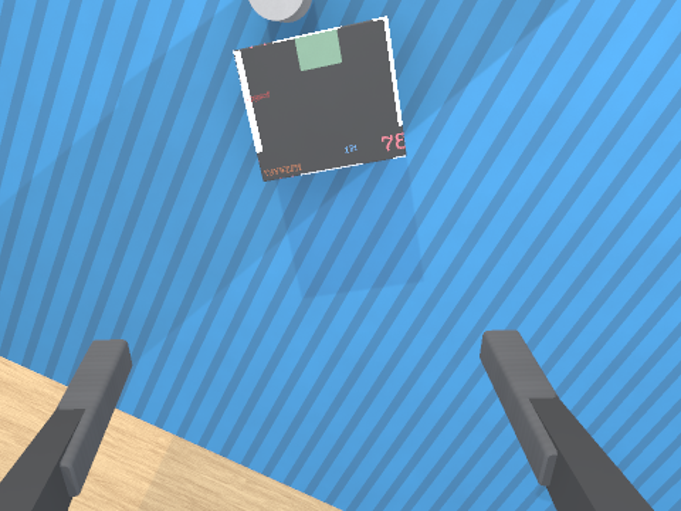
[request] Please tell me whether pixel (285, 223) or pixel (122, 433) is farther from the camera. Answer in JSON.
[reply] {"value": "pixel (122, 433)"}
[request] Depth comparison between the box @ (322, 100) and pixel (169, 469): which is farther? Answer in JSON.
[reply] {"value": "pixel (169, 469)"}
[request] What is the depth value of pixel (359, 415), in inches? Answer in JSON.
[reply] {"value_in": 18.6}
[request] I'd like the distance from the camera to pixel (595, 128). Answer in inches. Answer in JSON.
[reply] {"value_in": 15.0}
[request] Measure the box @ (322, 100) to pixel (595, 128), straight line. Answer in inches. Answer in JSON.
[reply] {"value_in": 7.3}
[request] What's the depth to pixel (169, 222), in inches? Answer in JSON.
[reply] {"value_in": 16.4}
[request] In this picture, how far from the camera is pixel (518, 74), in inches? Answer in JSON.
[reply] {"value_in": 14.6}
